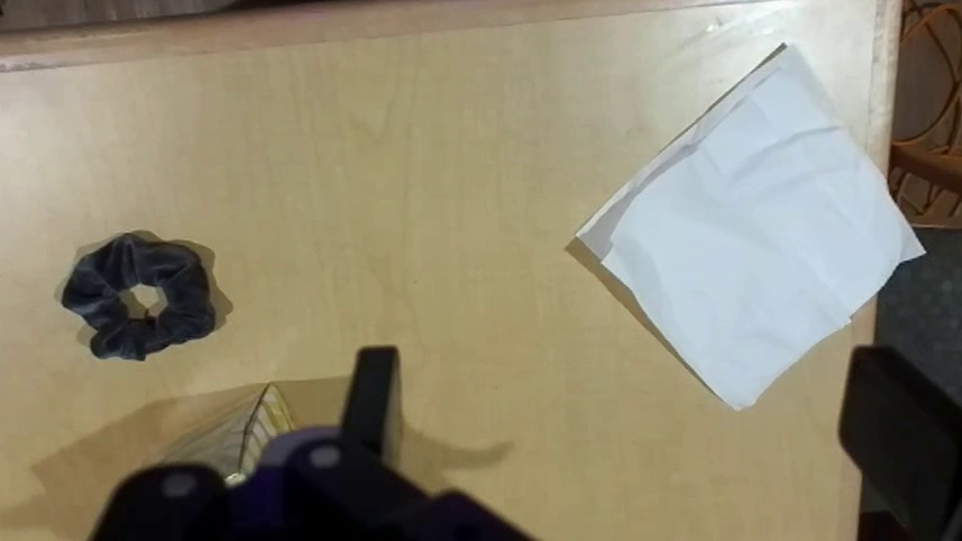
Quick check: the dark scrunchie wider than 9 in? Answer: no
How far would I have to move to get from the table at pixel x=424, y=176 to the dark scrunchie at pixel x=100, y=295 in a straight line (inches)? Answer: 9.7 in
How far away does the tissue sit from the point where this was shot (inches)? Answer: 24.5 in
